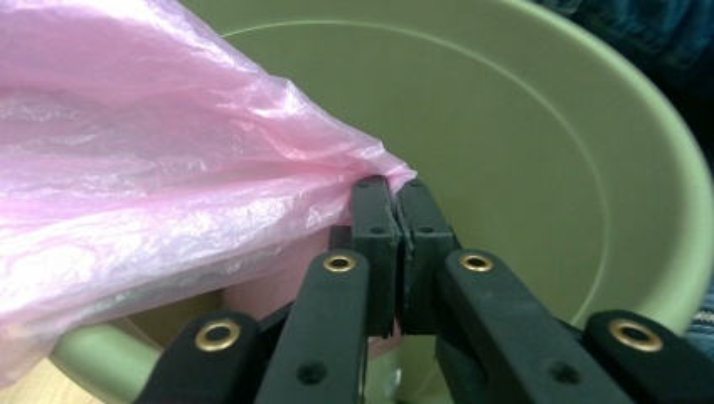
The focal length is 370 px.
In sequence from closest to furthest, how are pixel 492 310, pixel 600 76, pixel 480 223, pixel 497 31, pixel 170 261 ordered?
pixel 492 310
pixel 170 261
pixel 600 76
pixel 497 31
pixel 480 223

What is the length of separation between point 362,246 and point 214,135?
0.072 meters

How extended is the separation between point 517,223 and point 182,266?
0.161 meters

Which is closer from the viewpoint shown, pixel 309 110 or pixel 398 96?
pixel 309 110

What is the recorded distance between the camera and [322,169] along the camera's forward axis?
0.416 ft

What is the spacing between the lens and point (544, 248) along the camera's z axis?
16.5cm

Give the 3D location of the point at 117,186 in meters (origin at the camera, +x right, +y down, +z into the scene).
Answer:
(-0.075, -0.005, 0.113)

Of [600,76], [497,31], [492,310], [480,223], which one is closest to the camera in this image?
[492,310]

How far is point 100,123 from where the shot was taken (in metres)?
0.115

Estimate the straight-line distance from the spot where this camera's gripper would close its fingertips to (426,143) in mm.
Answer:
133

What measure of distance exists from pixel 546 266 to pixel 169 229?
0.485 ft

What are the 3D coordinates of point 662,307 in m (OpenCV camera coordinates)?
(0.069, 0.024, 0.081)

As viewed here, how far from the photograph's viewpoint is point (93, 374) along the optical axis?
0.083 m

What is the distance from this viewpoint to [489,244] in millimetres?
213

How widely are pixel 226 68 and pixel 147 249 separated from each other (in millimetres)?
59

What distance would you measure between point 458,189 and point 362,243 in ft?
0.538

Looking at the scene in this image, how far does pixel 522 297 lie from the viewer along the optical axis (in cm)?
6.3

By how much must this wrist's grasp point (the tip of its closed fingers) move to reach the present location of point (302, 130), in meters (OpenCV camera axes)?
(-0.027, -0.025, 0.006)

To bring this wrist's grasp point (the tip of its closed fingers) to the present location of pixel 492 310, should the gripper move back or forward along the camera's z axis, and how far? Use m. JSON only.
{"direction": "back", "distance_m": 0.051}

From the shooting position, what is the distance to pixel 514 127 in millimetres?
191

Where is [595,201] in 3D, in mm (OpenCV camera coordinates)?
(92, 0, 141)

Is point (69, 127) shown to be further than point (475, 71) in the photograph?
No

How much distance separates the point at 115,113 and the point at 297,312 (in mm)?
99

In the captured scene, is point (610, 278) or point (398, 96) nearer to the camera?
point (610, 278)

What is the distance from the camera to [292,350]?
0.053 m

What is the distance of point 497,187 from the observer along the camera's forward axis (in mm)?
207

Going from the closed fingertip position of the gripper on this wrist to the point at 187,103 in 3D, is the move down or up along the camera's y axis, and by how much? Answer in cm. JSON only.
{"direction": "up", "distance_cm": 3.4}
